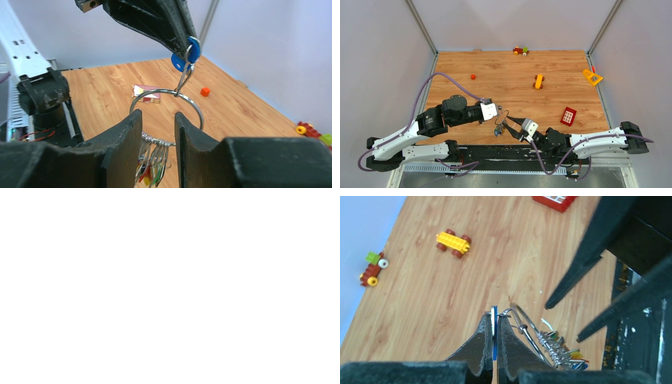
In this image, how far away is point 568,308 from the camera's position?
1.507 ft

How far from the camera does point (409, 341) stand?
1.867 ft

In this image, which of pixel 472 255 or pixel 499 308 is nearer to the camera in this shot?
pixel 499 308

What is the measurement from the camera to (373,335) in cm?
62.1

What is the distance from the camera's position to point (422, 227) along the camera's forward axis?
2.327 ft

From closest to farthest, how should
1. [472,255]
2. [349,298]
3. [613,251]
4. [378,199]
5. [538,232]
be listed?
[613,251] → [538,232] → [472,255] → [349,298] → [378,199]

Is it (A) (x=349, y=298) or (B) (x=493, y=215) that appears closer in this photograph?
(B) (x=493, y=215)

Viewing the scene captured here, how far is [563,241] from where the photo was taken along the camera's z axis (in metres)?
0.52

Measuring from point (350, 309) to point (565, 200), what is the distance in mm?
694

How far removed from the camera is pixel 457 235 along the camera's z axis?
2.105 feet

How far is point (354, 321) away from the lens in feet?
2.20

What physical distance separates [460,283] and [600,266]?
0.33 metres

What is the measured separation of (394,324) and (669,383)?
61.8 centimetres

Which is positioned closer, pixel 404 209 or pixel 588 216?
pixel 588 216

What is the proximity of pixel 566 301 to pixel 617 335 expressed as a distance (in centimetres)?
11.2

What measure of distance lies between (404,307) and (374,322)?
110 millimetres

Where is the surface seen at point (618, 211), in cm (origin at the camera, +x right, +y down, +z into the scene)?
(6.7, -4.7, 13.7)

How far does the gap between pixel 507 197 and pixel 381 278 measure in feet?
1.50

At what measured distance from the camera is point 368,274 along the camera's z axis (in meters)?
0.68

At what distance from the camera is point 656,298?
0.458 ft

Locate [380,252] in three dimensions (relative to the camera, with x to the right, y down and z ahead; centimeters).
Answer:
(-42.5, -12.8, 74.8)

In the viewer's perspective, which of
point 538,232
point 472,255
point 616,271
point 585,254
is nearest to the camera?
point 585,254

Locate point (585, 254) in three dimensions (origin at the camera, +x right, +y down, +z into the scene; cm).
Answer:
(5.4, -2.4, 15.7)
